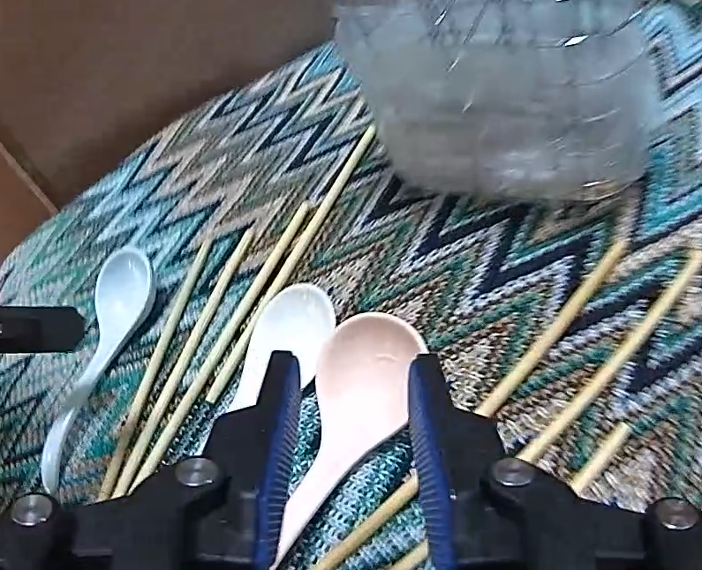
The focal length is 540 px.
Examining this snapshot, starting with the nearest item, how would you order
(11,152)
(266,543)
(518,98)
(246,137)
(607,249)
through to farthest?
(266,543), (518,98), (607,249), (246,137), (11,152)

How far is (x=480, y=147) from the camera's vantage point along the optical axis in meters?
0.237

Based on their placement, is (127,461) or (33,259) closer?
(127,461)

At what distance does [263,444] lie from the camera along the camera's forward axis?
94mm

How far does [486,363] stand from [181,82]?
362 mm

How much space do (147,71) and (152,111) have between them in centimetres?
3.9

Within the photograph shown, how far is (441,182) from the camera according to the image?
0.272m

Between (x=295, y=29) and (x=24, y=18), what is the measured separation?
237 mm

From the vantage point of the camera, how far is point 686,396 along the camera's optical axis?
0.176 m

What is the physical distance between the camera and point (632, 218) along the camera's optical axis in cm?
23.2

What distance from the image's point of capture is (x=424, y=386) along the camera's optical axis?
110 mm

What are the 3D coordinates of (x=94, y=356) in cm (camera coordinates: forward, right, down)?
(28.9, -14.8, 4.4)

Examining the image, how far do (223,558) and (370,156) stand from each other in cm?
28.1

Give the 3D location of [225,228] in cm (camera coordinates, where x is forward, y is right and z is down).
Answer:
(32.7, -7.7, -3.4)

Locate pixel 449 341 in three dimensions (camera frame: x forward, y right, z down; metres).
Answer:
(0.230, 0.042, 0.025)

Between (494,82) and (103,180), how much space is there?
345 mm

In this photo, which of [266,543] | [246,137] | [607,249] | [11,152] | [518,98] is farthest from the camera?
[11,152]

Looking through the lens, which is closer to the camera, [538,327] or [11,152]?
[538,327]

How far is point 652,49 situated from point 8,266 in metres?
0.527

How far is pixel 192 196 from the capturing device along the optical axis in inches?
14.17

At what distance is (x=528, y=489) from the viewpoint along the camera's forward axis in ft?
0.254

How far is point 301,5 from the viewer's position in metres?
0.423

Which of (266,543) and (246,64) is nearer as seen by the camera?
(266,543)
